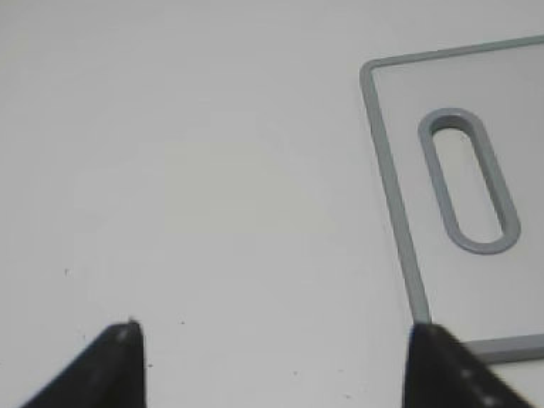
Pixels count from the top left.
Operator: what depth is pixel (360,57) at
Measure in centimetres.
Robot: 51.0 centimetres.
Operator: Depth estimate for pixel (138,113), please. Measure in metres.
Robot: 0.504 metres.
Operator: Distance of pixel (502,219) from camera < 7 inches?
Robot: No.
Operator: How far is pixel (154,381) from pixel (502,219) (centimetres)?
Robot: 21.3 centimetres.
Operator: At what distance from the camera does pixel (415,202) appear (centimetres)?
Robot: 41.7 centimetres.
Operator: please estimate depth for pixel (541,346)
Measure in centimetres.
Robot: 35.0 centimetres.
